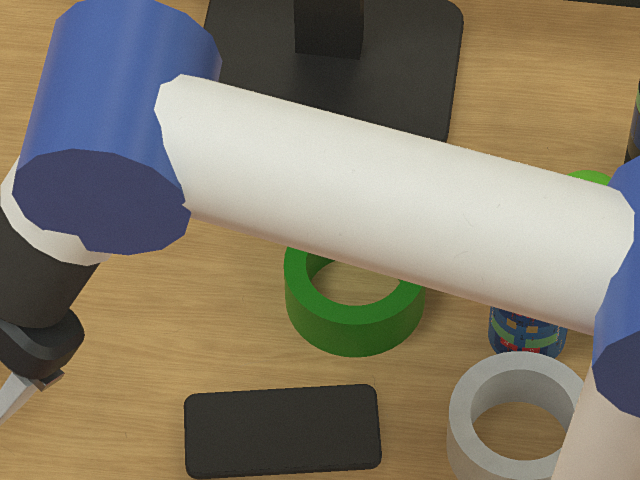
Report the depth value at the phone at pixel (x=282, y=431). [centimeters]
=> I'd say 153 cm.
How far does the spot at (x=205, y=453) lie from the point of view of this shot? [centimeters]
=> Its depth is about 152 cm.
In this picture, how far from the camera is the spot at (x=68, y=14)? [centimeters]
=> That's 108 cm.
